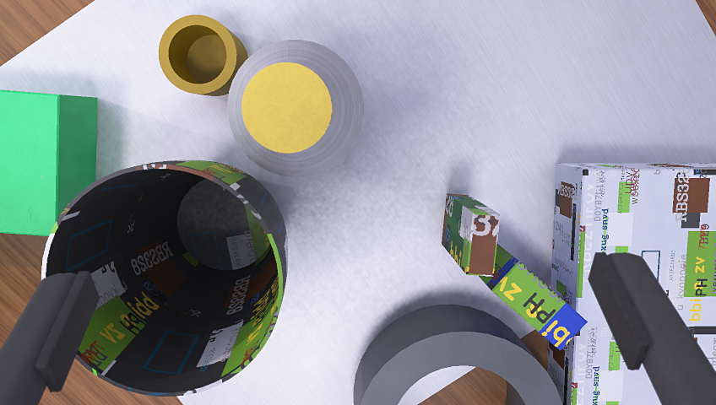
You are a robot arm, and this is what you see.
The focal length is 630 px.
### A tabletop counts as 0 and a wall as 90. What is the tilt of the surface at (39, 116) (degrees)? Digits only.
0

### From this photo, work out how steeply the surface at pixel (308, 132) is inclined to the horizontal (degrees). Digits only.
0

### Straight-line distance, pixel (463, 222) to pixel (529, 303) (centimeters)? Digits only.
5.3

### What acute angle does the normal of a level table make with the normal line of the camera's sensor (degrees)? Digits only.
8

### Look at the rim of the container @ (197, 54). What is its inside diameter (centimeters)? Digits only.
2.9

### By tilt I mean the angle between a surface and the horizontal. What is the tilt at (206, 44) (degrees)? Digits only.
0

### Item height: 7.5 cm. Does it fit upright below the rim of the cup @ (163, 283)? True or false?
true

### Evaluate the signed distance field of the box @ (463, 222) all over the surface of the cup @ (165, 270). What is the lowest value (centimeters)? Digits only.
8.5

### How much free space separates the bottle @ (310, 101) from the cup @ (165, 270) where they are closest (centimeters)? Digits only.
0.9

